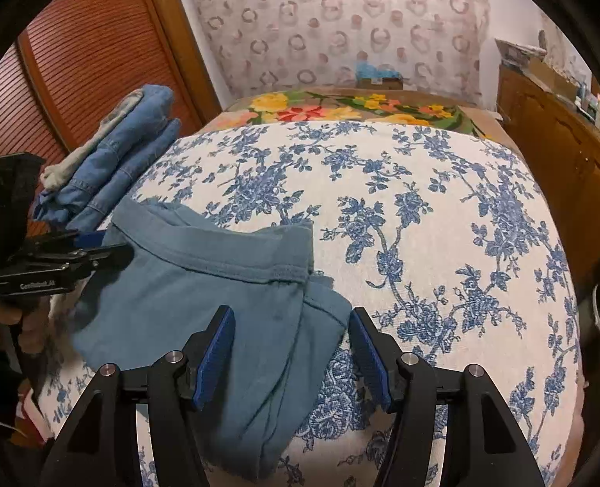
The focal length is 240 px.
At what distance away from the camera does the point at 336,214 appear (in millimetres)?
175

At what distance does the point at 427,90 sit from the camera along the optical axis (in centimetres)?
137.7

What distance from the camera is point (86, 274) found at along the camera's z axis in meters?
0.13

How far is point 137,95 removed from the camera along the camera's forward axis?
10.75 inches

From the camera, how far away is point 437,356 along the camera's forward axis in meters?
0.10

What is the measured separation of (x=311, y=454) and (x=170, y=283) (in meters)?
0.14

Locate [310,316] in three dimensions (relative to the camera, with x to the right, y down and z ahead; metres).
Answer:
(0.006, 0.037, 0.119)

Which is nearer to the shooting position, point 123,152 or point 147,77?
point 123,152

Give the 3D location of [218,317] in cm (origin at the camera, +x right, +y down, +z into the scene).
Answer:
(-3.7, 3.4, 10.2)

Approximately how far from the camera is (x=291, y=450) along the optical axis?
3.39 inches

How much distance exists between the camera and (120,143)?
9.99 inches

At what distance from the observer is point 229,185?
226 millimetres

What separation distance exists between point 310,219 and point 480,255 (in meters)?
0.13

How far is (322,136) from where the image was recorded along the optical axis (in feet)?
0.82

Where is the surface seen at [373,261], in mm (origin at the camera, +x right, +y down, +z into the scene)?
(46, 11, 145)

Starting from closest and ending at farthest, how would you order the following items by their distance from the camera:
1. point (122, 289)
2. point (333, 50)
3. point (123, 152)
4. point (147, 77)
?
point (122, 289)
point (123, 152)
point (147, 77)
point (333, 50)

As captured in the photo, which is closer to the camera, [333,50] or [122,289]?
[122,289]

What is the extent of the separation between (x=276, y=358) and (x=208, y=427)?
1.94 inches

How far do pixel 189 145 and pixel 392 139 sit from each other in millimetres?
296

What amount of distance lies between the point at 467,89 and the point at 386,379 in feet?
6.84

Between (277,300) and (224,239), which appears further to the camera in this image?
(224,239)

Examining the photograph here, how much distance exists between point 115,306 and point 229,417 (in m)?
0.13

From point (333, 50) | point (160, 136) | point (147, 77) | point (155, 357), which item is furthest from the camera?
point (333, 50)
